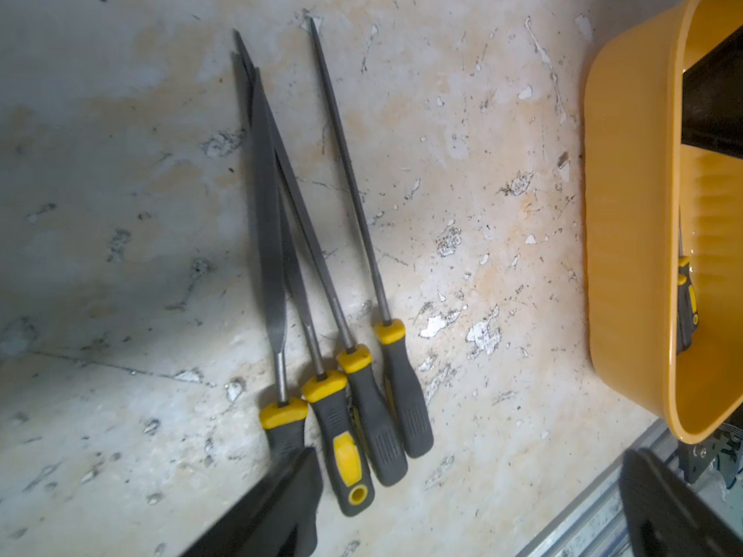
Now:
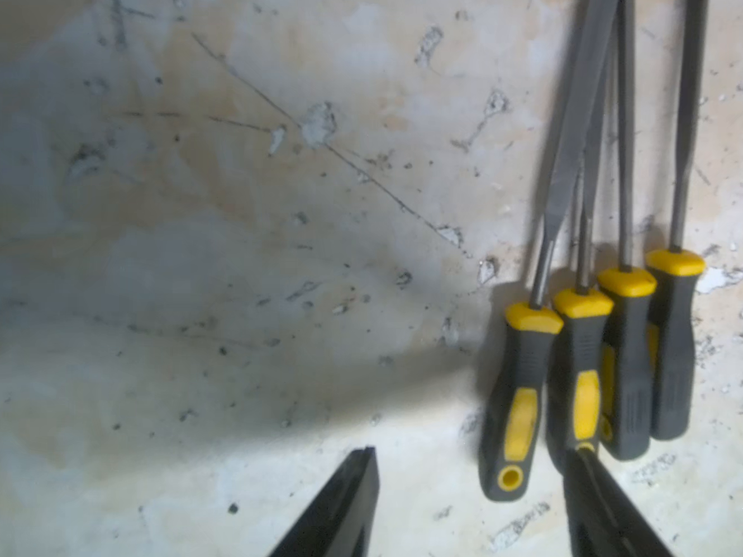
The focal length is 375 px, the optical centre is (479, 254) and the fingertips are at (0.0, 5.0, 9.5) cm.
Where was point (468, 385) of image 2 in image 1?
[248, 481]
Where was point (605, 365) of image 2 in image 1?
[355, 423]
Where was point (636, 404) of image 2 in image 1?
[385, 442]
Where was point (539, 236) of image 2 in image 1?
[271, 350]
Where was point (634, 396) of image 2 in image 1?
[381, 437]
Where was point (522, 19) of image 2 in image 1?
[203, 203]
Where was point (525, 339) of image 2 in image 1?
[276, 434]
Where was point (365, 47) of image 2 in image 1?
[50, 264]
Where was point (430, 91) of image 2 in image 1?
[131, 277]
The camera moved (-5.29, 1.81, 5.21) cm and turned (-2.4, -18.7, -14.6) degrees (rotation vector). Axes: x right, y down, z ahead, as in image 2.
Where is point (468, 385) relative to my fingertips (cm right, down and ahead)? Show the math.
Match in image 1: (248, 481)
Lens distortion: small
Without the rotation = (248, 481) rotated by (2.4, 18.7, 14.6) degrees = (357, 389)
Parallax in x = 357 − 468 = -111 px
Pixels from centre = 357 − 479 = -122 px
Depth = (focal length × move right − pixels from centre × move ahead) / parallax = (375 × (-5.29) − (-122) × 5.21) / (-111) = (-1983.75 − (-635.62)) / (-111) = -1348.13 / (-111) = 12.1 cm
Right of the camera ≈ -0.3 cm
Down from the camera ≈ 4.0 cm
Offset = (right, down, depth) − fingertips = (-0.3, 4.0, 12.1) − (0.0, 5.0, 9.5) = (-0.3, -1.0, 2.6) cm
Between the fingers? no
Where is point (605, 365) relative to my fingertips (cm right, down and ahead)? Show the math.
Match in image 1: (355, 423)
Lens distortion: small
Without the rotation = (355, 423) rotated by (2.4, 18.7, 14.6) degrees = (448, 376)
Parallax in x = 448 − 605 = -157 px
Pixels from centre = 448 − 479 = -31 px
Depth = (focal length × move right − pixels from centre × move ahead) / parallax = (375 × (-5.29) − (-31) × 5.21) / (-157) = (-1983.75 − (-161.51)) / (-157) = -1822.24 / (-157) = 11.6 cm
Right of the camera ≈ 3.9 cm
Down from the camera ≈ 3.2 cm
Offset = (right, down, depth) − fingertips = (3.9, 3.2, 11.6) − (0.0, 5.0, 9.5) = (3.9, -1.8, 2.1) cm
Between the fingers? no
